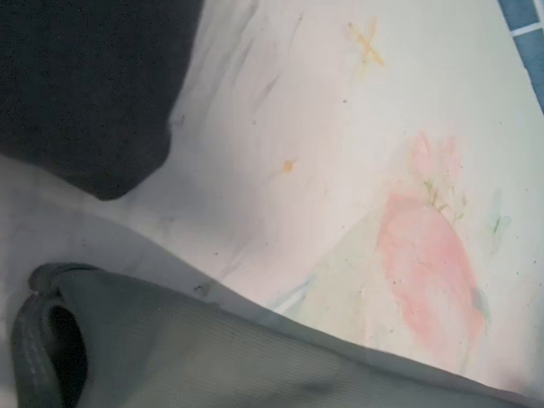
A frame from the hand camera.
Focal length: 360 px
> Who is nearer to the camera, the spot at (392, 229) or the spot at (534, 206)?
spot at (392, 229)
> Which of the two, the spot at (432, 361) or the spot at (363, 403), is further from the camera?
spot at (432, 361)
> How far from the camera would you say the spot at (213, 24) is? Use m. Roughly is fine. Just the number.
0.13
